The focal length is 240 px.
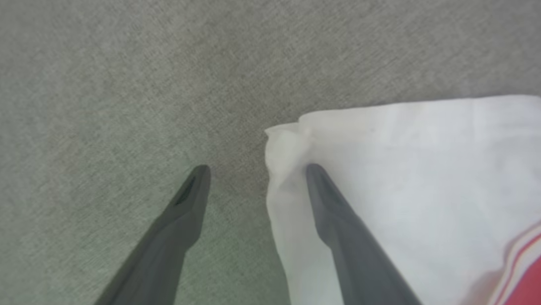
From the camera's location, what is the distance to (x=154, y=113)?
4.16 inches

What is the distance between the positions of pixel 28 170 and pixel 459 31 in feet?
0.665

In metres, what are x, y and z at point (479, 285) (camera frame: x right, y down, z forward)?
(0.097, 0.061, 0.108)

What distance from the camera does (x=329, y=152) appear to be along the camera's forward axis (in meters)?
0.107

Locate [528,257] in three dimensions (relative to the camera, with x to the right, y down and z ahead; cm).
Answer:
(11.9, 4.9, 10.6)

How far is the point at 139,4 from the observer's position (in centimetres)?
10.3

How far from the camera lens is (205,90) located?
104 mm

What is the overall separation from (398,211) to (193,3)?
0.418ft

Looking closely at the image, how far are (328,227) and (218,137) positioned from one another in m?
0.058

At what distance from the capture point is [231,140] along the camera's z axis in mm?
105

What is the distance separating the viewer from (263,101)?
10.3cm

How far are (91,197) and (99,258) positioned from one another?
0.097ft

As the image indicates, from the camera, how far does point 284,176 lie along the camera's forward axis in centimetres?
10.5

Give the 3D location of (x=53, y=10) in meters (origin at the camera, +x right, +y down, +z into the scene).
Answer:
(-0.098, -0.065, 0.105)

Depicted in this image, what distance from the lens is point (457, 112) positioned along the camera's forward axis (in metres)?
0.102

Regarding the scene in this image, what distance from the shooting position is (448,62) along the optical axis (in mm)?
99

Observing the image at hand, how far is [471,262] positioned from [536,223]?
35 mm

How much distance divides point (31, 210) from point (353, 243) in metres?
0.146
